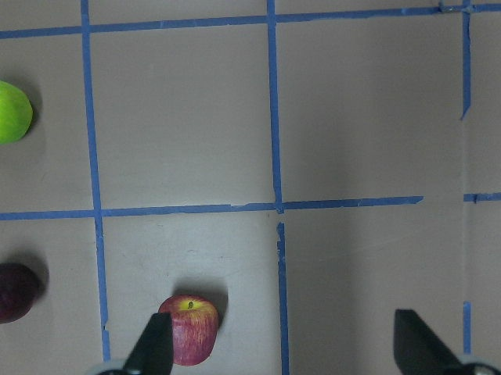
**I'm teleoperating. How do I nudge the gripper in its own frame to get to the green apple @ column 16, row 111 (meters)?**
left by 0.298 meters, up by 0.119 meters, forward by 0.287 meters

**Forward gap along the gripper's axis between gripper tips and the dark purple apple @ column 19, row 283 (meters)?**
0.275 meters

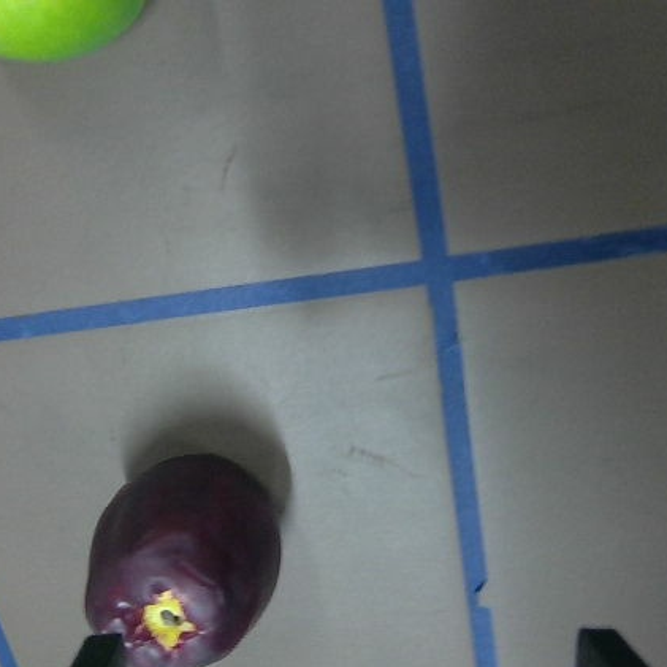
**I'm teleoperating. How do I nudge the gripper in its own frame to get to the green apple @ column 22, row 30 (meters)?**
left by 0.086 meters, up by 0.149 meters, forward by 0.058 meters

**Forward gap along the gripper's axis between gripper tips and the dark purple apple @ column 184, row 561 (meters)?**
0.091 meters

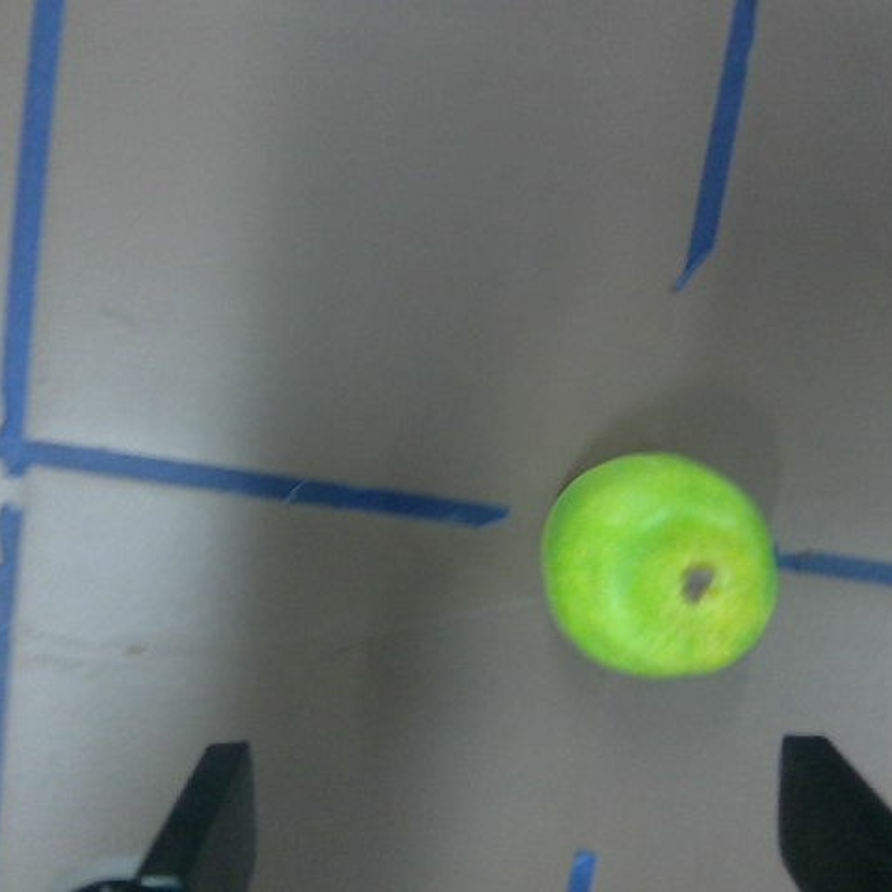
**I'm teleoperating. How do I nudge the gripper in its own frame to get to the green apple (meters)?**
right by 0.055 meters, up by 0.007 meters, forward by 0.116 meters

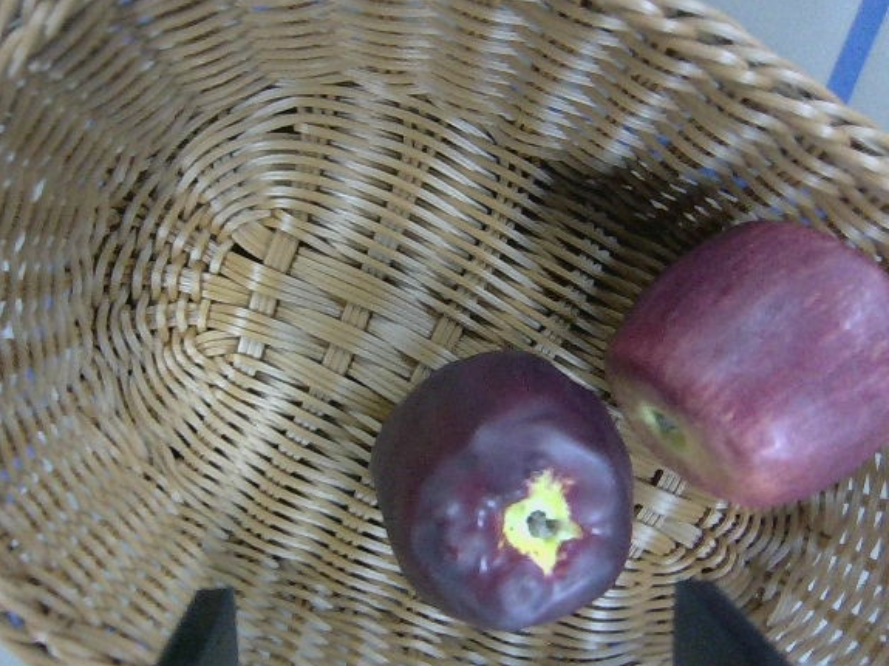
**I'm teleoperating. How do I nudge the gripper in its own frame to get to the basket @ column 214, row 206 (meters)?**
left by 0.072 meters, up by 0.093 meters, forward by 0.086 meters

